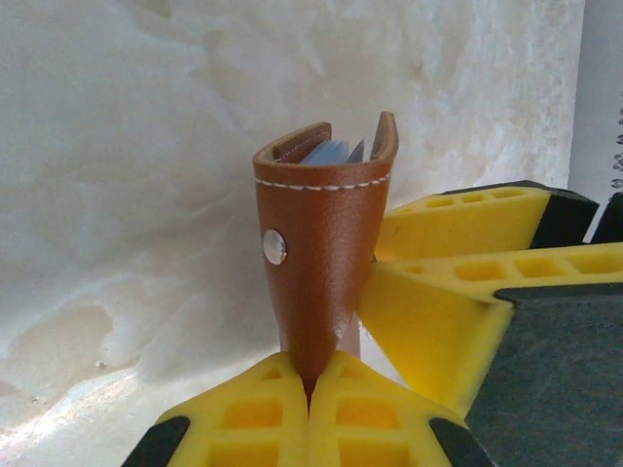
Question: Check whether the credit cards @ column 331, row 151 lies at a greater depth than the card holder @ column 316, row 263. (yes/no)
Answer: Yes.

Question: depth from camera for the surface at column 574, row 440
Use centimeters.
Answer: Around 7.8 centimeters.

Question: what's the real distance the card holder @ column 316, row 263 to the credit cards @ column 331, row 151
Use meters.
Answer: Around 0.057 meters.

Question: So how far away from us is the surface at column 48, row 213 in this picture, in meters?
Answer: Around 0.102 meters.

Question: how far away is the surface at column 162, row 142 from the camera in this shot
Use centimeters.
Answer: Around 12.1 centimeters.

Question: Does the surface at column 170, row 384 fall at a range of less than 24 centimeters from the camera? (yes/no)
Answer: Yes.

